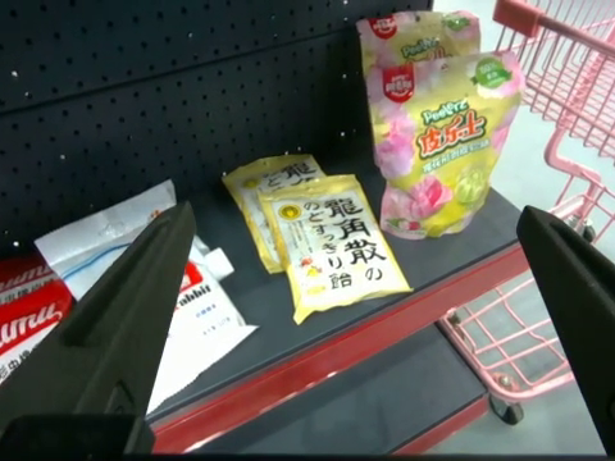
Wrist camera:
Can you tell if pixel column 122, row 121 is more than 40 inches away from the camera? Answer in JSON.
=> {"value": false}
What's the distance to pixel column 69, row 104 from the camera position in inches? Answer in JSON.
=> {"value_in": 18.3}
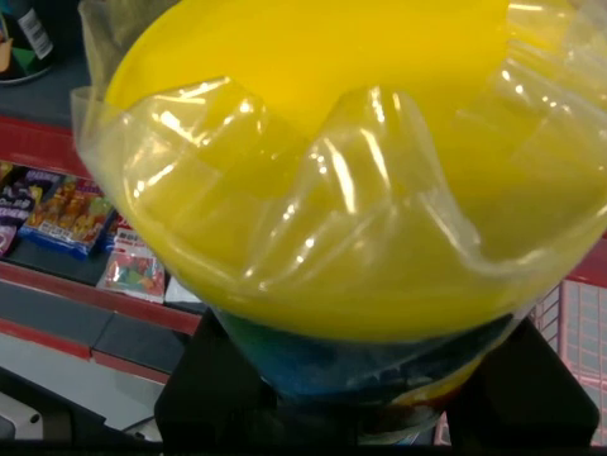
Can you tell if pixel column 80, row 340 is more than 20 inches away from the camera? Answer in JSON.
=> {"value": true}
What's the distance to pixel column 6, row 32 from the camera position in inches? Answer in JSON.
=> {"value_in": 13.4}
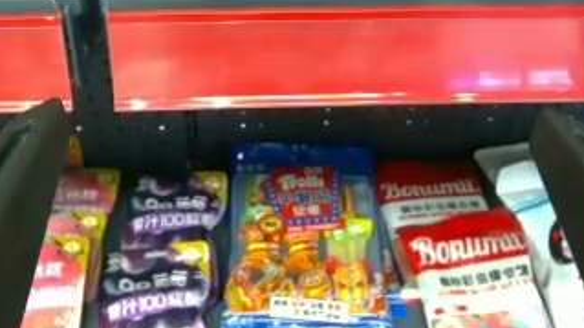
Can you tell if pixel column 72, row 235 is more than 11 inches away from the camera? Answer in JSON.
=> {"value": true}
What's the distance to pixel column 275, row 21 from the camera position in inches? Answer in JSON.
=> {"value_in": 9.5}
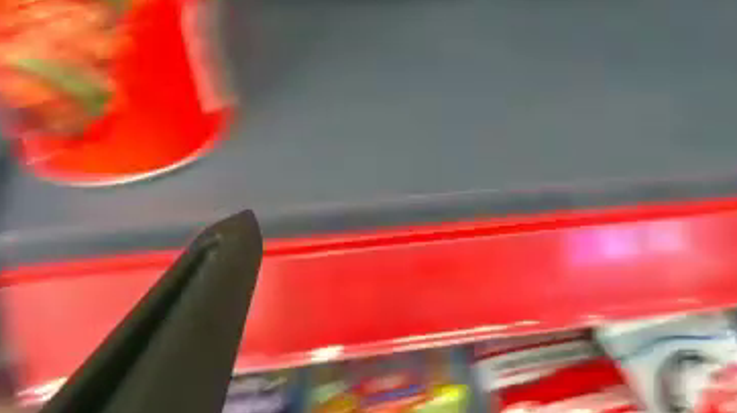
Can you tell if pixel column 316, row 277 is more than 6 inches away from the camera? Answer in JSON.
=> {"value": true}
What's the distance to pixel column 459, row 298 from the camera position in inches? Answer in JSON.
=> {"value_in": 8.2}
